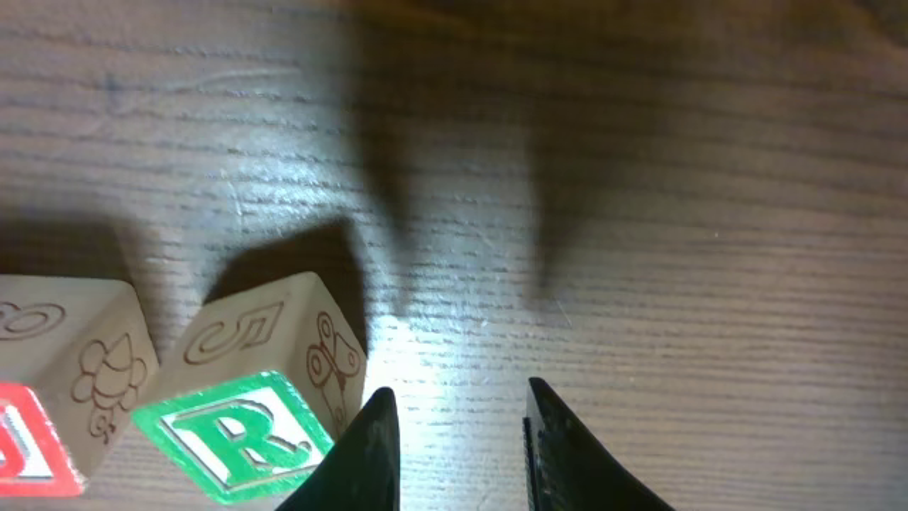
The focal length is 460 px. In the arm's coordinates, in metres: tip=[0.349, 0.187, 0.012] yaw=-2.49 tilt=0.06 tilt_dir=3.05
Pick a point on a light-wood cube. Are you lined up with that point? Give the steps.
Light-wood cube: pixel (247, 410)
Spot straight below the gripper: (445, 354)
Offset right in the picture: about -0.037 m
Offset up in the picture: about 0.011 m, after correcting for the viewing angle (in raw pixels, the point is below the landing spot)
Picture right, in the arm's axes = (cos(yaw), sin(yaw)) = (cos(-2.49), sin(-2.49)) = (-0.795, -0.606)
Picture up, in the arm's axes = (-sin(yaw), cos(yaw)) = (0.606, -0.795)
Move = offset right * picture right + offset up * picture up = -0.037 * (-0.795, -0.606) + 0.011 * (0.606, -0.795) = (0.036, 0.014) m
New position = tip + move = (0.349, 0.187) + (0.036, 0.014) = (0.385, 0.201) m
Distance to move = sqrt(0.036^2 + 0.014^2) = 0.039 m
Lined up (within 0.02 m)? 0.039 >= 0.02, so no
